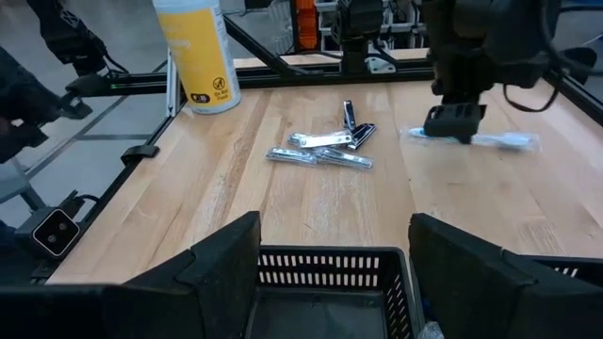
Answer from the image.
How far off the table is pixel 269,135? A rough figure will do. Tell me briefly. It's 0 cm up.
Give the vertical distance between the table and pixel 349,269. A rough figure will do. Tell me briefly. It's 3 cm up.
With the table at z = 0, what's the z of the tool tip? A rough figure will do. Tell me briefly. The drop is 20 cm.
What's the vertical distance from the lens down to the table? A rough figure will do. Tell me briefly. The camera is at 28 cm.
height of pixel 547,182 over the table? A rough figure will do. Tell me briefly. Its height is 0 cm.
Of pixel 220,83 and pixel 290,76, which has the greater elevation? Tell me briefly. It's pixel 220,83.
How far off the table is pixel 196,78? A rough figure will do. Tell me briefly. Its height is 7 cm.
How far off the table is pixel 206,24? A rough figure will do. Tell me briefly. Its height is 16 cm.
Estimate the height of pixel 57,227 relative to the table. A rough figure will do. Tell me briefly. It's 3 cm up.
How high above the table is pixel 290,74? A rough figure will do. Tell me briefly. It's 2 cm up.
